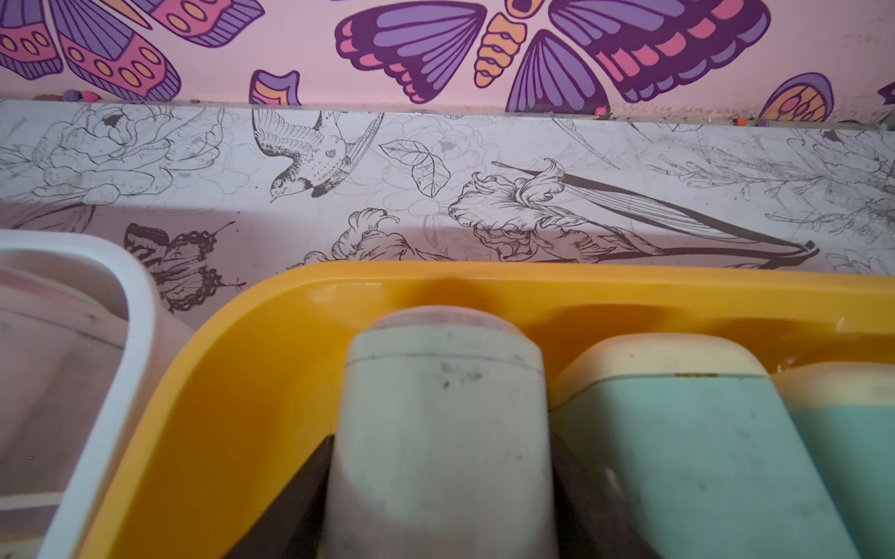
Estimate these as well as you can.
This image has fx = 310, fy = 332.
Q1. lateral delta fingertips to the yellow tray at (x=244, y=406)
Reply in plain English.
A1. Around 77 mm to the left.

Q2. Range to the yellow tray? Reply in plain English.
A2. About 122 mm.

